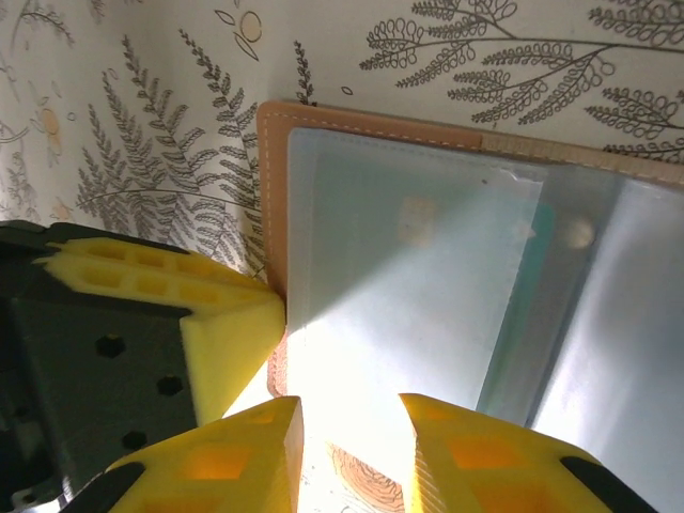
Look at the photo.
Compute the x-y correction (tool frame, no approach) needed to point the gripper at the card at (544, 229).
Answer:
Right by 40 mm, up by 41 mm
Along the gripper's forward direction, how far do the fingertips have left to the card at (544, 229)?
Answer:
Approximately 10 mm
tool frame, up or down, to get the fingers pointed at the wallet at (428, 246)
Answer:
Up
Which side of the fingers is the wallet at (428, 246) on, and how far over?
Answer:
Right by 19 mm
